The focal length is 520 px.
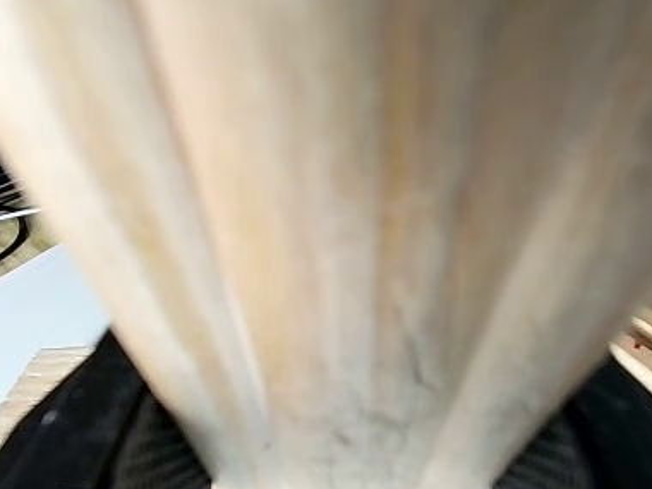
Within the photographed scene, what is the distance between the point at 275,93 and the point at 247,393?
0.035 meters

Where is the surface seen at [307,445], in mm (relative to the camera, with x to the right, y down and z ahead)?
(-2, 25, 63)

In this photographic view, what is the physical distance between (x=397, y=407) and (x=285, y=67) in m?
0.040

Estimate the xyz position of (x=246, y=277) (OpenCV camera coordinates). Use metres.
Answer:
(-0.008, 0.003, 0.052)

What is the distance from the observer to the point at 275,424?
0.062 metres

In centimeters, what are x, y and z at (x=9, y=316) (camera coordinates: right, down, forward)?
(-22.3, 5.2, 38.0)

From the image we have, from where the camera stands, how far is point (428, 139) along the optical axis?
41 mm

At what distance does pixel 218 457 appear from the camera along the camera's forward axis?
69 mm

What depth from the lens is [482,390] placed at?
6.0 centimetres

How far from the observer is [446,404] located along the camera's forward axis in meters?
0.061

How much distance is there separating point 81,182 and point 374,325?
0.101 feet

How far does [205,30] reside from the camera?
39 millimetres

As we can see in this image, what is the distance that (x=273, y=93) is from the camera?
41 mm

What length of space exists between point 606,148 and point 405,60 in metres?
0.018

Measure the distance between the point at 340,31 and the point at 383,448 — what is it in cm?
4.8

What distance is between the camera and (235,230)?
0.159 ft

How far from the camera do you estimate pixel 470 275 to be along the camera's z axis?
1.94 inches
